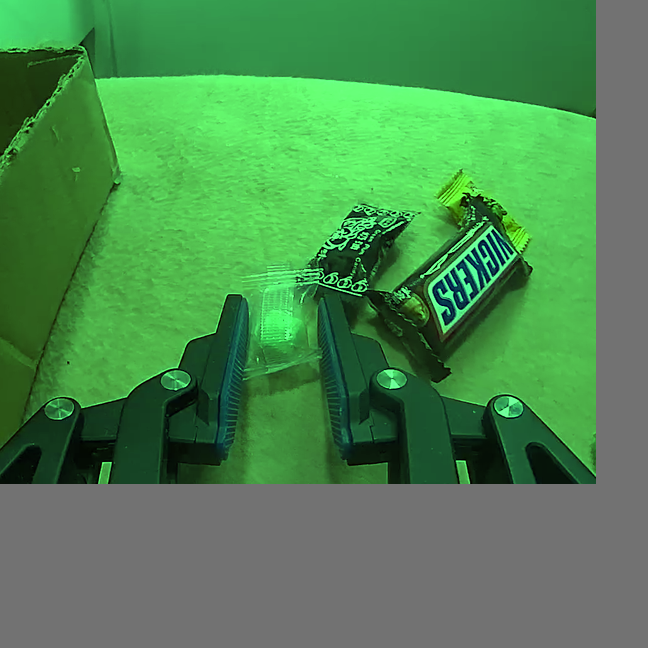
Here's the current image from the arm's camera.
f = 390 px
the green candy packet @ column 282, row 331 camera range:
12cm
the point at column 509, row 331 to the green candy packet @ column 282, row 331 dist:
9cm
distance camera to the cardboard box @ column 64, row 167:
11cm
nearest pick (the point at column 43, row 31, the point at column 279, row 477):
the point at column 279, row 477
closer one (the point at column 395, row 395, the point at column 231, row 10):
the point at column 395, row 395
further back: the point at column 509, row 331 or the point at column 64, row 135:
the point at column 509, row 331
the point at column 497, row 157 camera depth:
19cm
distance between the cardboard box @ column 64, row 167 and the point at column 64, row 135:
1cm
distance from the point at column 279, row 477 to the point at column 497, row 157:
19cm
